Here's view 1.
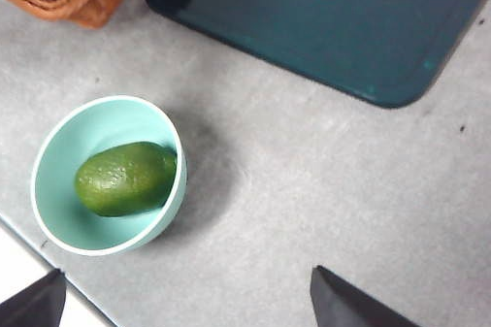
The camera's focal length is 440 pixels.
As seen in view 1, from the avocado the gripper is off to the right.
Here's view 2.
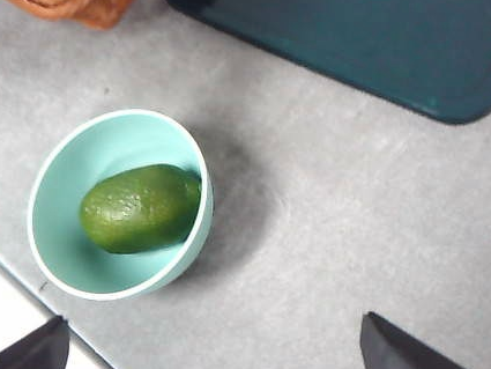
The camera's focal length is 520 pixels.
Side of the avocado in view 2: left.
